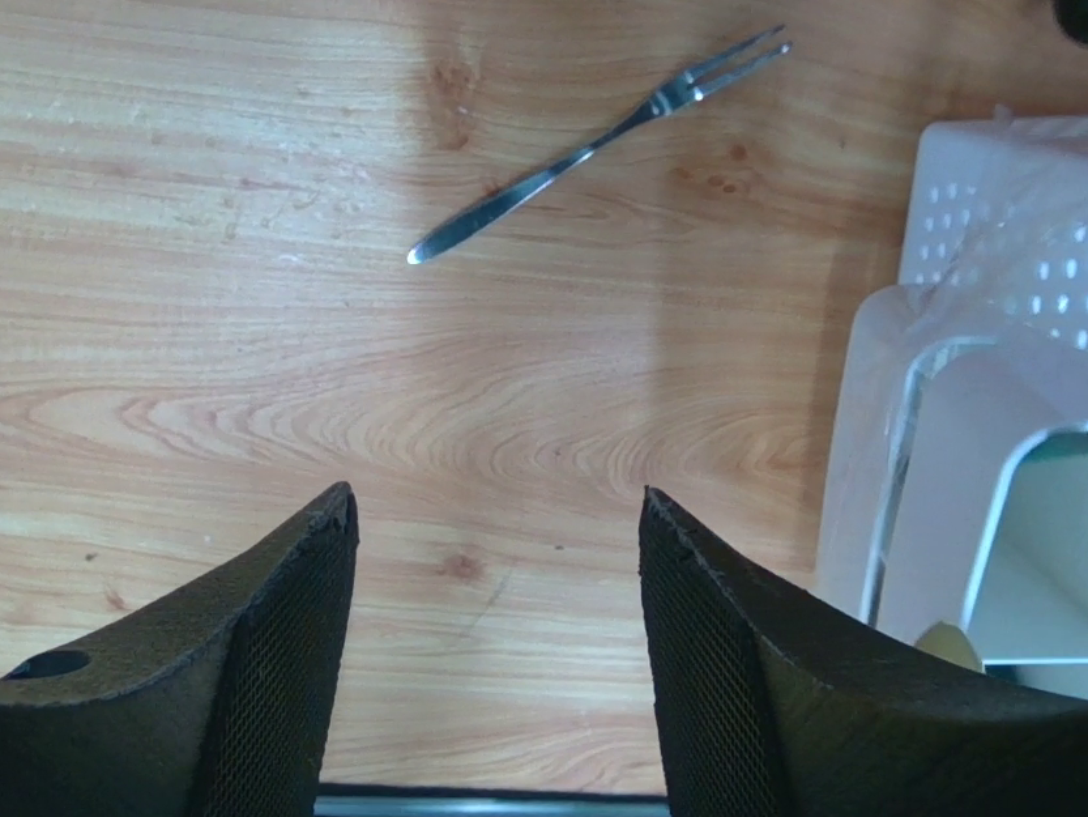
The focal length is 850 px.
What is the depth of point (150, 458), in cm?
29.8
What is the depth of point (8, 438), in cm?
29.1
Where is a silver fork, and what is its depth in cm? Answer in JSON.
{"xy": [700, 80], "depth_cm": 25.9}
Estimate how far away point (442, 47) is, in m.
0.250
